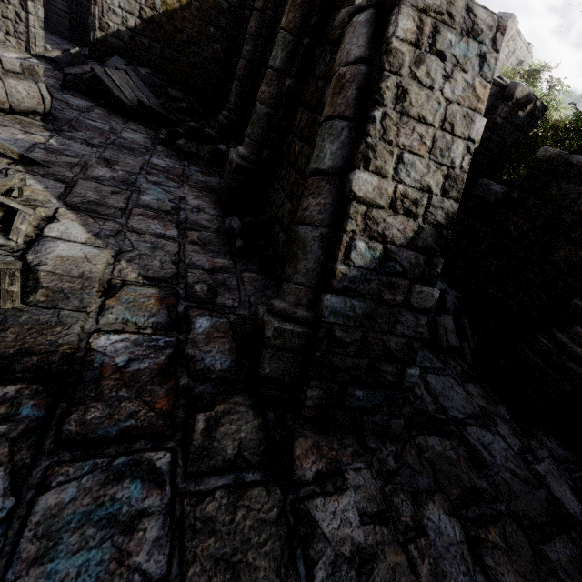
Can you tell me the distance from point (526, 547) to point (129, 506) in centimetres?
405

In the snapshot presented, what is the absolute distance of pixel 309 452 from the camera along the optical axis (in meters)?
2.98

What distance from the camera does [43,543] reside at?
1.82 metres

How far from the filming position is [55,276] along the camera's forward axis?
3.47 metres

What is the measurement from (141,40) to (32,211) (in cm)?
1265

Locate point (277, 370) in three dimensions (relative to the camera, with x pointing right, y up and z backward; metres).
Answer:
(-0.15, -0.89, -3.27)

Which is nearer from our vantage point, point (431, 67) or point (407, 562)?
point (407, 562)

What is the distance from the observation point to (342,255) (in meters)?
3.09

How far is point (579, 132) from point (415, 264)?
657 cm

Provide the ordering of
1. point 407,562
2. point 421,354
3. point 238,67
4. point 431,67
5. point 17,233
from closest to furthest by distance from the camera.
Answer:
point 407,562, point 431,67, point 17,233, point 421,354, point 238,67

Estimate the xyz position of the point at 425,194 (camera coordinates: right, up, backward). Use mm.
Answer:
(1479, 1068, -3209)

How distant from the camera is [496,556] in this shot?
2928mm

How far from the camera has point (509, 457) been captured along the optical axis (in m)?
4.18

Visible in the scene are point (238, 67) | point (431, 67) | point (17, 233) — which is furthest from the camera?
point (238, 67)

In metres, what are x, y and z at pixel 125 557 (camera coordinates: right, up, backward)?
(-1.08, -1.75, -1.91)

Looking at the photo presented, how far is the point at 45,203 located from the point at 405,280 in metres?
5.39

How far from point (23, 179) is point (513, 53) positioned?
35395 millimetres

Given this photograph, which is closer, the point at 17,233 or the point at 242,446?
the point at 242,446

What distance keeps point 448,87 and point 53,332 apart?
4822mm

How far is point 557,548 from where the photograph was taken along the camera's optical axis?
10.8ft

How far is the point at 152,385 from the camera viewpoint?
9.46 feet

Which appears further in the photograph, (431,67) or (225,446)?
(431,67)

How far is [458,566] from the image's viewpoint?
2.70 metres
